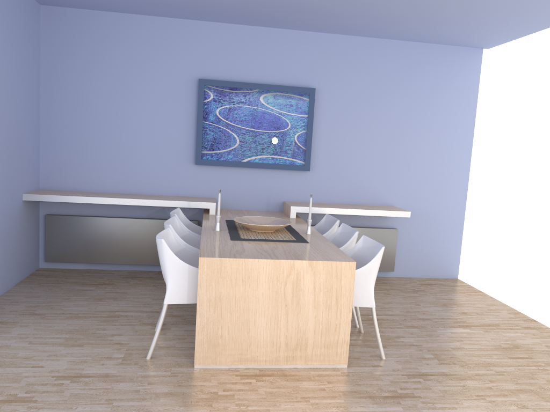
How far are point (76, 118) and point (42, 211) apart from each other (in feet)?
3.41

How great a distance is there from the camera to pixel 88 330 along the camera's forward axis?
3509mm

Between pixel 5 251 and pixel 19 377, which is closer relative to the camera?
pixel 19 377

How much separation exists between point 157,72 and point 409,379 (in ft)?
12.5

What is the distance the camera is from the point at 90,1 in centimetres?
453

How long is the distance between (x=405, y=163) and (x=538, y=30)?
1.82 m

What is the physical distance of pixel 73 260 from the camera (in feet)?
16.5

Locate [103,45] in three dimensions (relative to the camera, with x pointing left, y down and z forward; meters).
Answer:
(1.76, -1.65, 4.89)

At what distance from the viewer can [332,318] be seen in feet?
10.2

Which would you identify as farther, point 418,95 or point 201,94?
point 418,95

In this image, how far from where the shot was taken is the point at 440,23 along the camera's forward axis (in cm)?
453

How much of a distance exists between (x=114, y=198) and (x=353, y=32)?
9.90ft

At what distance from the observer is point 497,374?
10.5ft

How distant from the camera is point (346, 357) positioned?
3143mm

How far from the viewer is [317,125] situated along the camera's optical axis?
17.3ft

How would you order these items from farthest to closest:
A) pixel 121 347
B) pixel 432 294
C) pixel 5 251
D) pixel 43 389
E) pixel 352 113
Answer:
1. pixel 352 113
2. pixel 432 294
3. pixel 5 251
4. pixel 121 347
5. pixel 43 389

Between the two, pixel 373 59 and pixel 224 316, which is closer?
pixel 224 316

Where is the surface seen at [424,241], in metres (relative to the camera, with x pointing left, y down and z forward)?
(-1.76, 0.42, 5.62)

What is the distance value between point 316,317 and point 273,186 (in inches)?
95.6

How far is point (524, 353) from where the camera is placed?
141 inches

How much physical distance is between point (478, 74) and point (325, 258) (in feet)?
11.8

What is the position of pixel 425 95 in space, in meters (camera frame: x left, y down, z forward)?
(-1.70, -1.26, 5.40)

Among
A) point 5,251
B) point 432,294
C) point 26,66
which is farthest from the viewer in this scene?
point 432,294
